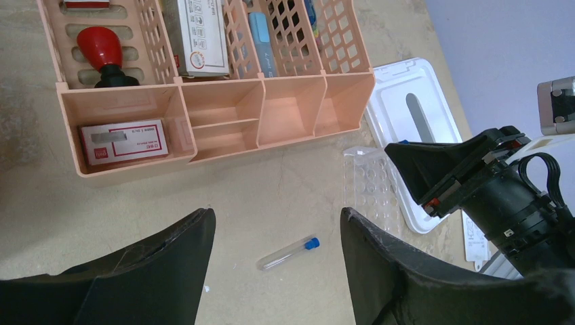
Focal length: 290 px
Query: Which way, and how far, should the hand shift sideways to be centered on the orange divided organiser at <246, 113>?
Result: Something like 4.3cm left.
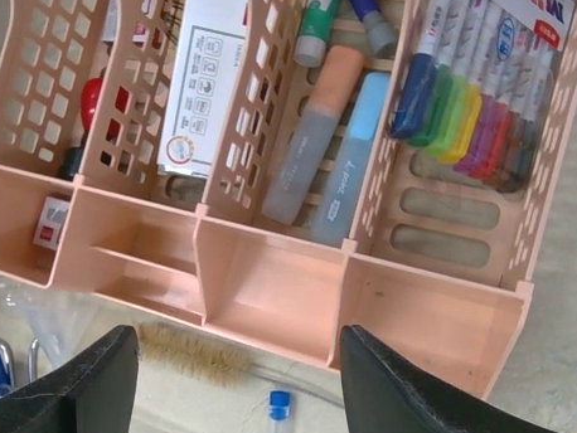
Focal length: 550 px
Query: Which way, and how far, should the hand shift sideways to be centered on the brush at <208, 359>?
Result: Something like 2.2cm left.
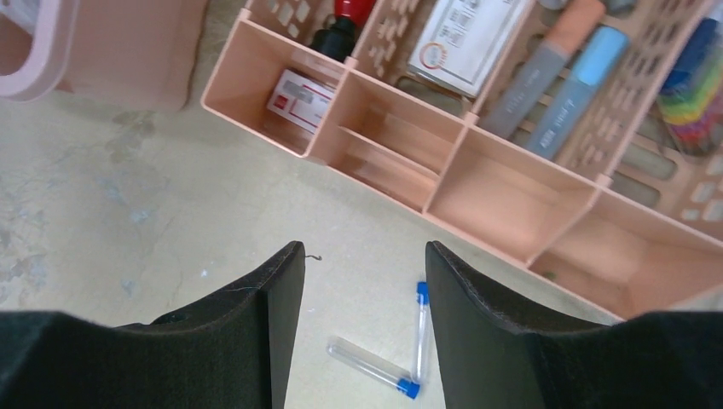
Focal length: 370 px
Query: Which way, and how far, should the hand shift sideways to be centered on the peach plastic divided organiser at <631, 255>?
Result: Something like 20.0cm right.
